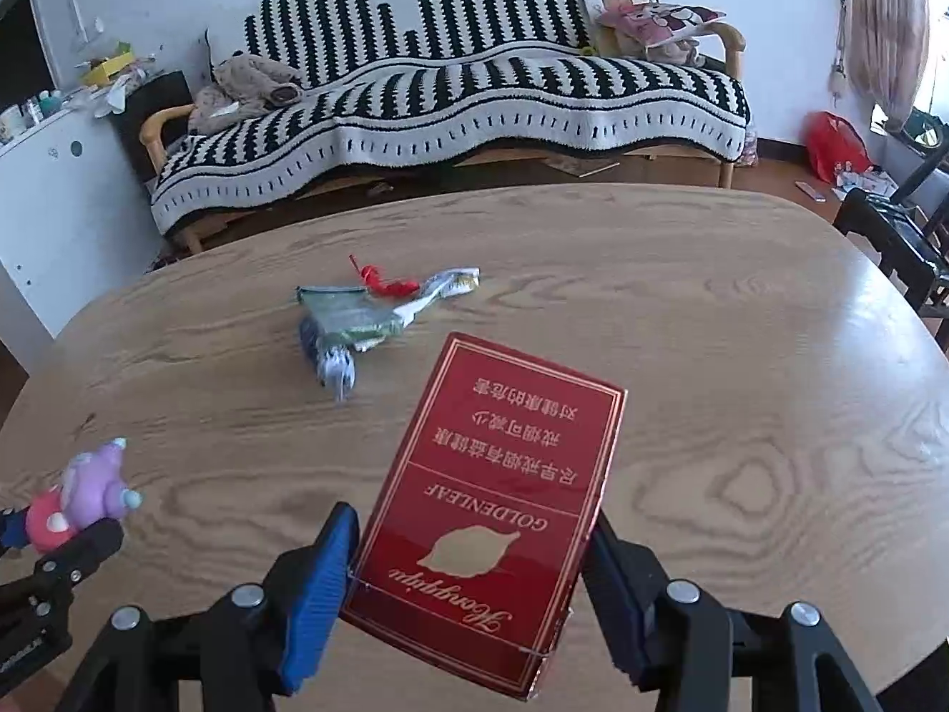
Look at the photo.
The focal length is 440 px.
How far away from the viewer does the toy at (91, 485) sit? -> 15.6 cm
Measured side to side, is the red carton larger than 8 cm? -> no
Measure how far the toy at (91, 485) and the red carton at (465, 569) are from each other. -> 19.4 cm
